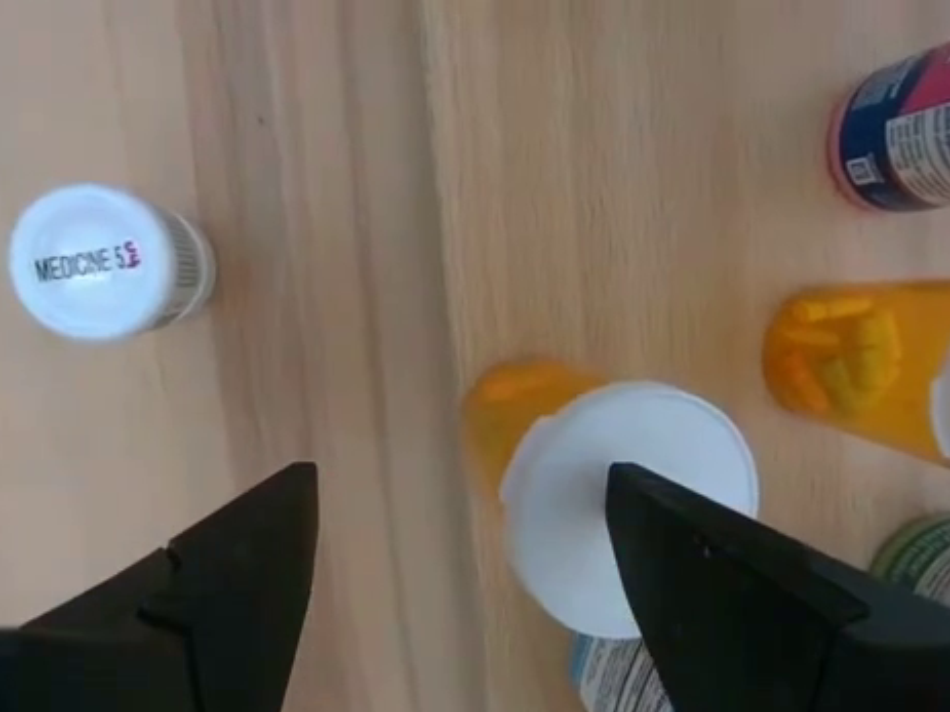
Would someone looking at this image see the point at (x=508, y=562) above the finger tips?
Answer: no
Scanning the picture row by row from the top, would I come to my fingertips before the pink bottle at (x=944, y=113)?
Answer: no
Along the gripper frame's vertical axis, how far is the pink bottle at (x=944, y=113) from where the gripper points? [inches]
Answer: 2.3 inches up
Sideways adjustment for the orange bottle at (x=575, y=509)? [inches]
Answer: 0.7 inches to the right
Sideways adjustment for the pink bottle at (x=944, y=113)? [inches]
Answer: 4.1 inches to the right
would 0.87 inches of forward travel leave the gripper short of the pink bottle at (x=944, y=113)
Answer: yes
